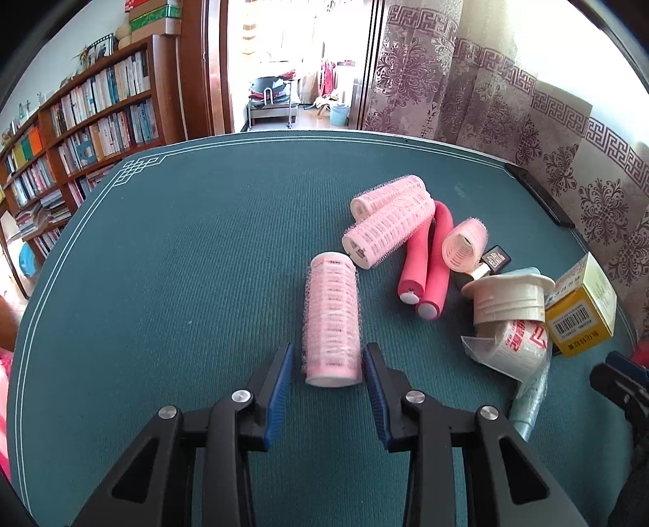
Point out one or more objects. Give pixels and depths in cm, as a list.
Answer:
- small peach roller (465, 243): 14.5 cm
- white cap (508, 301): 11.1 cm
- pink hair roller (332, 320): 11.7 cm
- bent pink foam roller (422, 264): 14.7 cm

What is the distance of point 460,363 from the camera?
0.434 feet

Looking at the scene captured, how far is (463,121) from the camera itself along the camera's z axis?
35.4 centimetres

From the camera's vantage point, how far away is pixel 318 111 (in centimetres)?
318.4

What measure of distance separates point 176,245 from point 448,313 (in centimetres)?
21.0

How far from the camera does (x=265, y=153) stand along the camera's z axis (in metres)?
0.269

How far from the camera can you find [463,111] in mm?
339

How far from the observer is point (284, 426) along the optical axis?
107mm

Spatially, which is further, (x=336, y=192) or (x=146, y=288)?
(x=336, y=192)

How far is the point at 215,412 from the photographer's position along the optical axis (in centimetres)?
6.4

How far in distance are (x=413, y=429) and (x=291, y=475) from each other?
70 millimetres

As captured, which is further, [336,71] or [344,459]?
[336,71]

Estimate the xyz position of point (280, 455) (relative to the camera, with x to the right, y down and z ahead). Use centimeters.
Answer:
(-2.3, 8.3, 9.8)

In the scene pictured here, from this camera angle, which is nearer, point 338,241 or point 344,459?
point 344,459

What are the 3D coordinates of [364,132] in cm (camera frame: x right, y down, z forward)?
(5.7, -23.6, 33.8)

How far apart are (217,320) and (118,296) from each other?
9.3 centimetres

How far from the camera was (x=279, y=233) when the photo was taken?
186mm

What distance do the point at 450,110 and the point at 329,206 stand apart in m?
0.372
